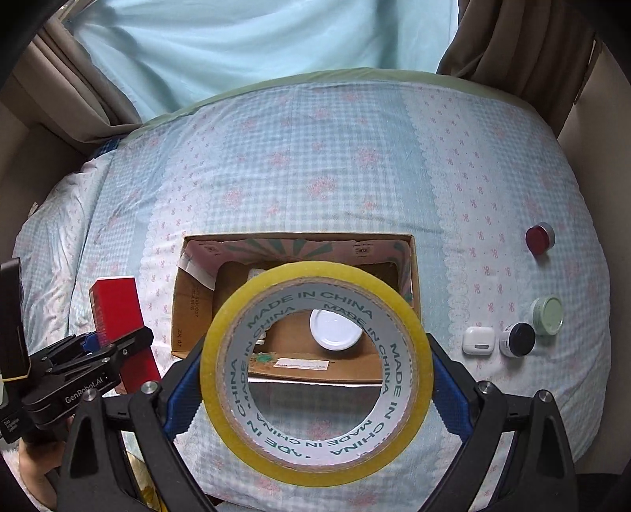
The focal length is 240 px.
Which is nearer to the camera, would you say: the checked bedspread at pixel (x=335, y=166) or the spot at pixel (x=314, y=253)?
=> The spot at pixel (x=314, y=253)
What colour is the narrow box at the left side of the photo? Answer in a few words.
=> Bright red
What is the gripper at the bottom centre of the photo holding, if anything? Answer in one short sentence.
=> It is holding a roll of yellow tape between its two jaws.
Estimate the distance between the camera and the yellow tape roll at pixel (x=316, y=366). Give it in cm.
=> Approximately 27.5 cm
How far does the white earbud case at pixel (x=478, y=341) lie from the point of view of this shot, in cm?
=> Approximately 28.9 cm
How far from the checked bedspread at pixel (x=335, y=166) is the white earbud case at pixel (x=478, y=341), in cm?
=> Approximately 38.0 cm
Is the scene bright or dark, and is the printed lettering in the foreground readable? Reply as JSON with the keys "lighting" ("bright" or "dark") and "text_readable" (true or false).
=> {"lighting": "bright", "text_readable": true}
